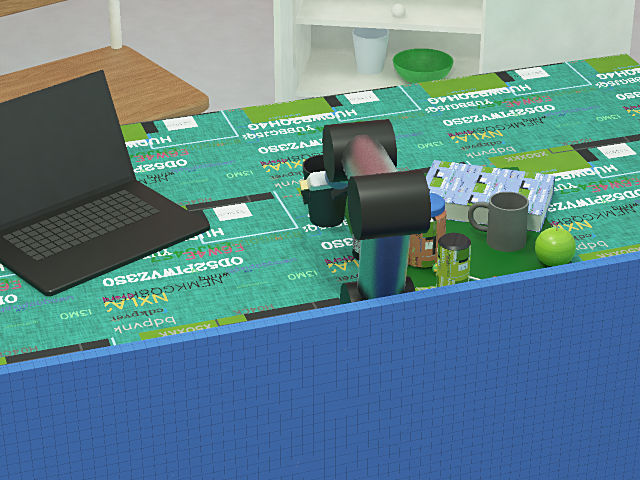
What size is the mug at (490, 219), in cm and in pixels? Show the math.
Actual size ≈ 10.6 cm
Edges: (468, 218), (526, 223)
Size in pixels = √((526 - 468)² + (223 - 218)²) = 58 px
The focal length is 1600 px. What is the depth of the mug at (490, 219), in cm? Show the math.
Depth = focal length · actual size / size in pixels = 1600 · 10.6 / 58 = 292.4 cm
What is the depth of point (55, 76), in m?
3.804
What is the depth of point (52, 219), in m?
2.870
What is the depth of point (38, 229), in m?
2.839
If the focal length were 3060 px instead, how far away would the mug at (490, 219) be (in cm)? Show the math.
Depth = focal length · actual size / size in pixels = 3060 · 10.6 / 58 = 559.2 cm
